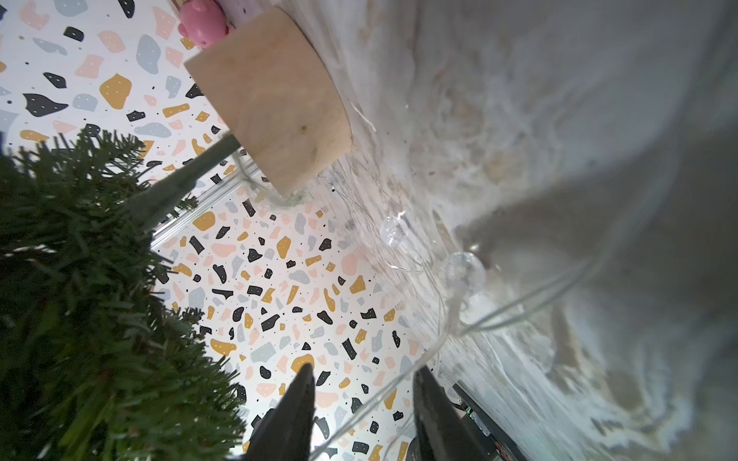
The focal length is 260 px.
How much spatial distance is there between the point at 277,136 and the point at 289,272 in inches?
27.98

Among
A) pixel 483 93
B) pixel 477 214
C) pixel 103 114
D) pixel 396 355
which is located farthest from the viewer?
pixel 396 355

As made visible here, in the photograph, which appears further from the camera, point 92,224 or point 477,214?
point 92,224

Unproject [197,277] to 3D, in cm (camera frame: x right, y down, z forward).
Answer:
(-49.5, 13.5, 77.2)

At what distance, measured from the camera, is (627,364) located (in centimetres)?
6.5

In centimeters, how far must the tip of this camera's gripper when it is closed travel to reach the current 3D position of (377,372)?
72.5

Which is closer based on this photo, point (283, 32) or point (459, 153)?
point (459, 153)

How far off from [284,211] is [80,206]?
0.708 meters

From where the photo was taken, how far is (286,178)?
128mm

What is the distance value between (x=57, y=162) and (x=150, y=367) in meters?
0.100

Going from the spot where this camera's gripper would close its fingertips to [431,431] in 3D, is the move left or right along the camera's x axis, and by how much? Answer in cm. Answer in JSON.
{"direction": "right", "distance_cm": 2.0}

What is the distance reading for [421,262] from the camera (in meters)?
0.172

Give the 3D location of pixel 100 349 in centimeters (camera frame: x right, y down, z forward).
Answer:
(-10.3, 4.4, 10.1)

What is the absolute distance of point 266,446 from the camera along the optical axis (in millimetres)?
61

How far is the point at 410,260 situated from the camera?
0.194 meters

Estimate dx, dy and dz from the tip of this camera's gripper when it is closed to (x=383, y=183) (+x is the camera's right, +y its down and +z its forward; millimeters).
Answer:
(10, -74, 46)

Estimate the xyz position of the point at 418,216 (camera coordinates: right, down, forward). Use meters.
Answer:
(0.027, -0.006, 0.127)

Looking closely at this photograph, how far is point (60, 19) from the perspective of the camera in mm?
339

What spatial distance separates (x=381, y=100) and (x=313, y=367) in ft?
2.569

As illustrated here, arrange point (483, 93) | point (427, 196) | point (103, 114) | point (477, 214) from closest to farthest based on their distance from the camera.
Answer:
1. point (483, 93)
2. point (477, 214)
3. point (427, 196)
4. point (103, 114)

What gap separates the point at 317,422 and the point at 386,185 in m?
0.792

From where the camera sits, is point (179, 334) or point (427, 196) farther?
point (179, 334)

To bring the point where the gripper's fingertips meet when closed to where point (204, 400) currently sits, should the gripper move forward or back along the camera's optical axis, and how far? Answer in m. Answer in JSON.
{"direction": "forward", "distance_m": 0.021}

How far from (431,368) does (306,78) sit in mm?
833

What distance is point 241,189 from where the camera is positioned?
81.5 cm

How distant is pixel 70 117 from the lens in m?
0.428

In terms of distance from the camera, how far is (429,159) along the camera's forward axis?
86mm
